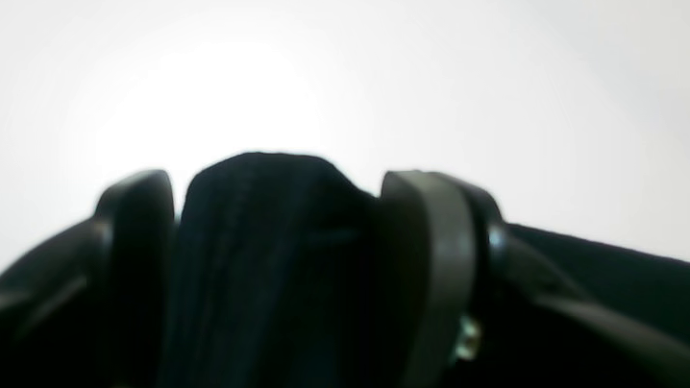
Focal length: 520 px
Camera distance of the point at (x=97, y=57), in cm? Just the number. 13.0
Camera distance of the point at (x=110, y=115), in cm? Just the number. 12.6
Camera distance of the point at (x=8, y=199), in cm? Just the number. 11.3
Camera distance of the point at (x=531, y=37), in cm? Just the number. 16.8
Camera distance of the point at (x=676, y=120), in cm? Just the number. 17.1
